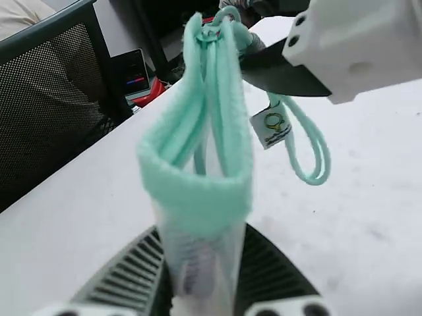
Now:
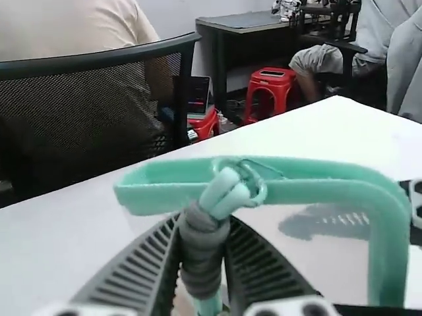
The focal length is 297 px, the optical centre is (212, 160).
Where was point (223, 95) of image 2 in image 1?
[166, 66]
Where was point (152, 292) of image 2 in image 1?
on the gripper
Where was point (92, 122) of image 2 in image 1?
[25, 133]
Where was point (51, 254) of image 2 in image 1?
[16, 280]
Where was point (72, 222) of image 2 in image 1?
[29, 240]
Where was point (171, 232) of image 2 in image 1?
on the gripper
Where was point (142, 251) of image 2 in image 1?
on the gripper
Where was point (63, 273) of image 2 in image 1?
[33, 294]
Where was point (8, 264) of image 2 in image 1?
out of view
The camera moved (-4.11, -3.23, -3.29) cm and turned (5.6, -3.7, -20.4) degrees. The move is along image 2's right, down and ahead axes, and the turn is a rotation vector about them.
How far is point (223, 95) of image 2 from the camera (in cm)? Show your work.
Same point in image 1: (166, 66)
Lens distortion: small
Corrected for the turn = (166, 66) rotated by (-5.6, 3.7, 20.4) degrees = (215, 90)
Parallax in x = 215 - 223 = -8 px, too small to triangulate
Estimated depth ≈ 218.0 cm
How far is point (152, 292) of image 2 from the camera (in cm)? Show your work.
Same point in image 1: it moves with the camera, so can't triangulate
Estimated depth ≈ 8.2 cm
